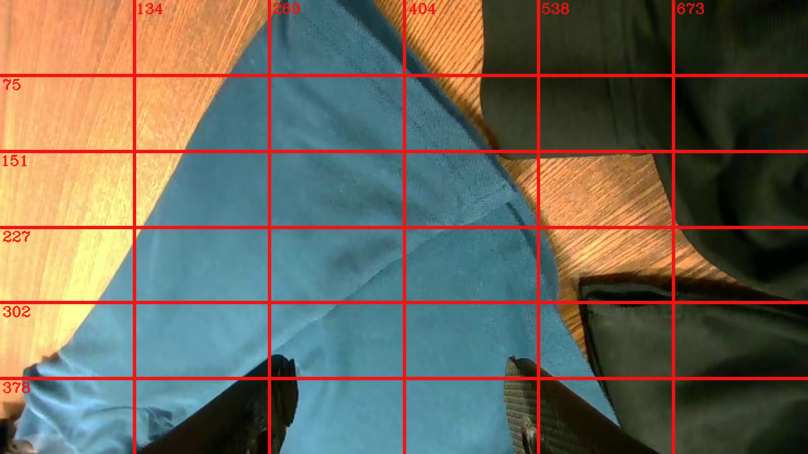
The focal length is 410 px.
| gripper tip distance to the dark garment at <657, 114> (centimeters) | 15 |
